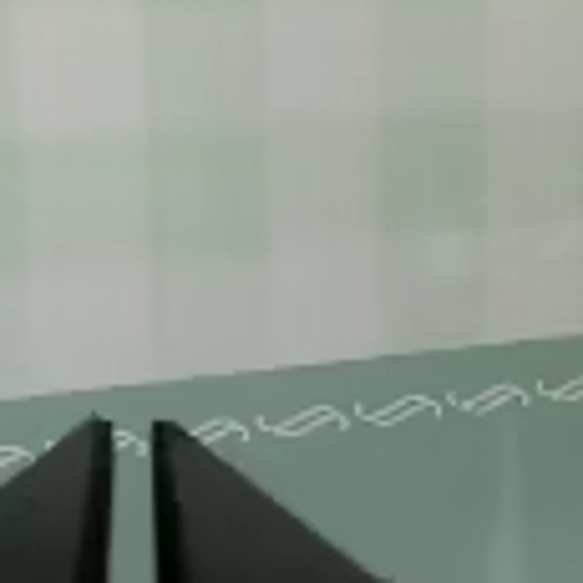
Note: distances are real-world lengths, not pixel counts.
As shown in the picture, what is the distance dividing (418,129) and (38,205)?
128 mm

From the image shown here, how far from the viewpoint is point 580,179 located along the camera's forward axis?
431mm

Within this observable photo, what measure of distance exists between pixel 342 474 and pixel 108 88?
0.485ft

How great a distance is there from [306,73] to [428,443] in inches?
5.16

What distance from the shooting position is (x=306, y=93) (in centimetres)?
38.7

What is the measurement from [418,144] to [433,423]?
9.4cm

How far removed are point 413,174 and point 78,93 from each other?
0.12 m

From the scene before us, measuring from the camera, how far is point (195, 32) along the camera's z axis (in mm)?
371

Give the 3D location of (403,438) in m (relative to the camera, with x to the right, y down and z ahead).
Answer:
(0.037, 0.049, 0.415)

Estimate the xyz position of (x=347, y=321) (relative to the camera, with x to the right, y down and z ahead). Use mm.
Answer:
(18, 10, 402)

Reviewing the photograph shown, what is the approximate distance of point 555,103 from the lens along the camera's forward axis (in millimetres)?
423

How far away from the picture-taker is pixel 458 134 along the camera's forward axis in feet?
1.35

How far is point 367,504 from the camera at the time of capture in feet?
1.35

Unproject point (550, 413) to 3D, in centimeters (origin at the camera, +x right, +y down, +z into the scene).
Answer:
(8.9, 4.2, 43.7)

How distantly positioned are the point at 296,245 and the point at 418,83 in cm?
6.7

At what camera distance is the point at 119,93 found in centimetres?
36.3

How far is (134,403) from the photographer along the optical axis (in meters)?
0.38

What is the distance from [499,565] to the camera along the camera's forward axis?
17.16 inches
